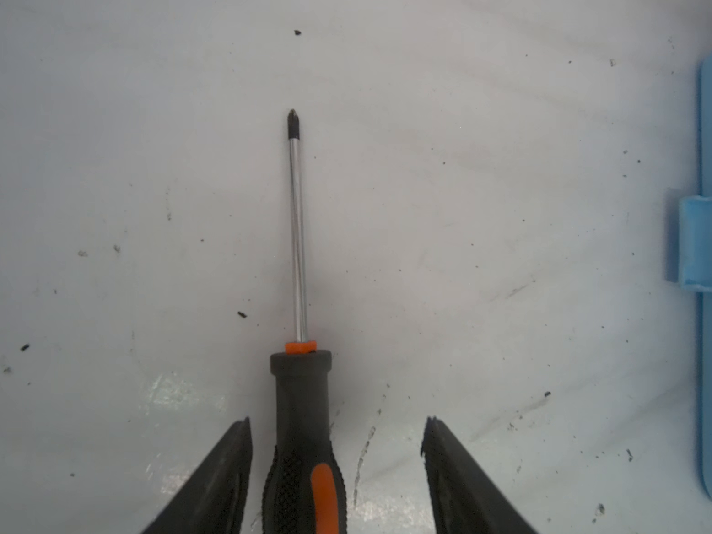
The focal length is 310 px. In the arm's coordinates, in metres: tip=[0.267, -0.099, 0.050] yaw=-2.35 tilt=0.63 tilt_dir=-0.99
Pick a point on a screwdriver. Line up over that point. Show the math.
Screwdriver: at (305, 496)
Spot straight below the gripper: (327, 415)
Offset right in the image ≈ -0.009 m
Offset up in the image ≈ -0.023 m
Image right, in the arm's axes = (cos(yaw), sin(yaw)) = (cos(-2.35), sin(-2.35)) = (-0.703, -0.711)
Image up, in the arm's axes = (-sin(yaw), cos(yaw)) = (0.711, -0.703)
Move = offset right × image right + offset up × image up = -0.009 × (-0.703, -0.711) + (-0.023) × (0.711, -0.703) = (-0.010, 0.023) m
Goal = tip + move = (0.267, -0.099) + (-0.010, 0.023) = (0.257, -0.076) m
Distance to move = √((-0.010)² + 0.023²) = 0.025 m
Lined up to begin with (within 0.02 m)? 0.025 ≥ 0.02, so no
